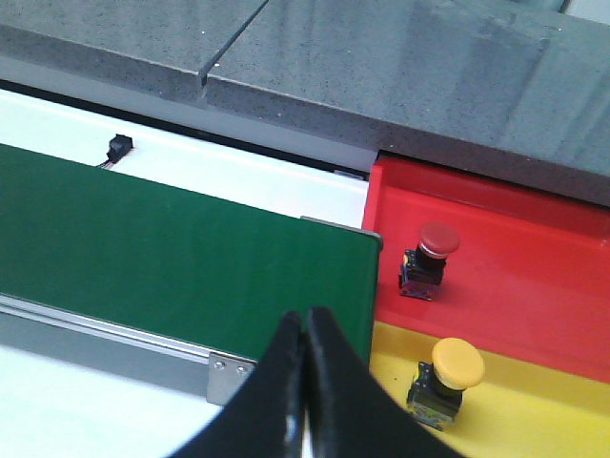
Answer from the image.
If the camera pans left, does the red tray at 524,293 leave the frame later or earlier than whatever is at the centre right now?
earlier

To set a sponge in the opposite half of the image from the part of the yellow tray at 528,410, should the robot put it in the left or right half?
left

